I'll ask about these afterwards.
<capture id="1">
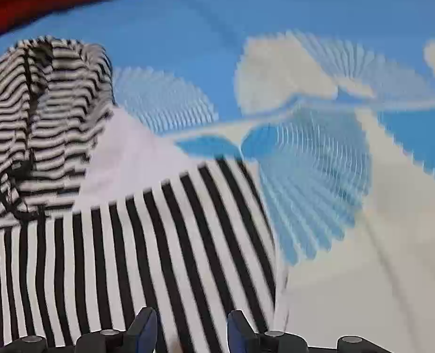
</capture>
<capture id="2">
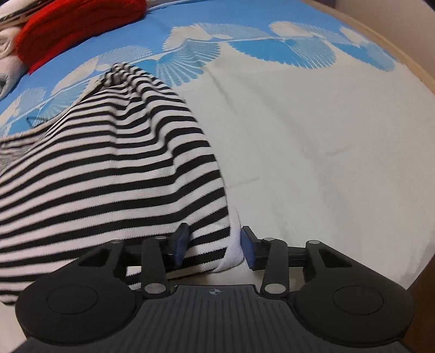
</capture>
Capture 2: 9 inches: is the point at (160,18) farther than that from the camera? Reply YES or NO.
YES

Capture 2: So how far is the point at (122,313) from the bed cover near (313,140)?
around 9.6 inches

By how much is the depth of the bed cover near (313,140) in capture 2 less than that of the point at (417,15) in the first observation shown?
12.4 inches

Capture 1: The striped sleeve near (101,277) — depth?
around 9.4 inches

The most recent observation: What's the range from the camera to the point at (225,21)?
around 17.8 inches

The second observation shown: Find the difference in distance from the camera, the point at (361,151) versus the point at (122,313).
around 6.7 inches

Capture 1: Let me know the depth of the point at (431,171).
around 11.7 inches

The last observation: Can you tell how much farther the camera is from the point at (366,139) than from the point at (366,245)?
around 2.6 inches

